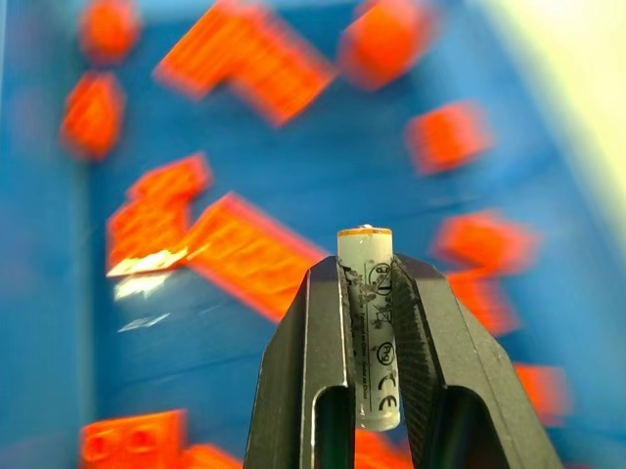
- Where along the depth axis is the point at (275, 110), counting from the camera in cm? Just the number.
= 19.9
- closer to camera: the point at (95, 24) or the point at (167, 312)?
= point at (167, 312)
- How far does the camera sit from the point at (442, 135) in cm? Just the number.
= 19.8
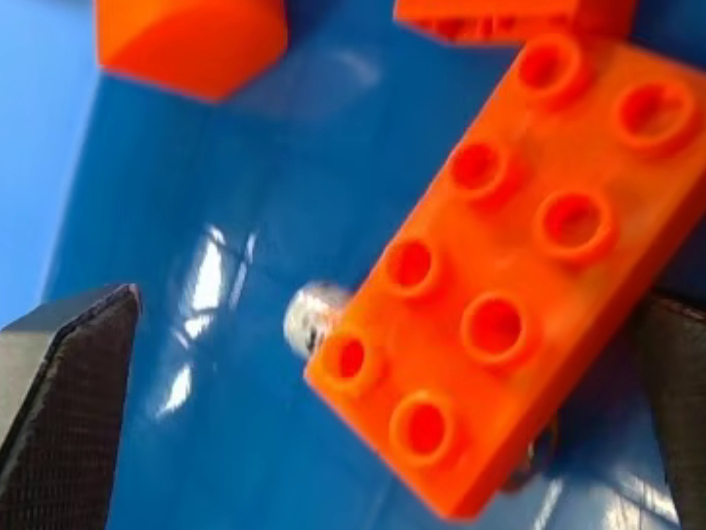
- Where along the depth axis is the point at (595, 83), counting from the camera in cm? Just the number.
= 10.0
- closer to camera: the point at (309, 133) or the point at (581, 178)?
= point at (581, 178)
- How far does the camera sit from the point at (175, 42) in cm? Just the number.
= 14.7
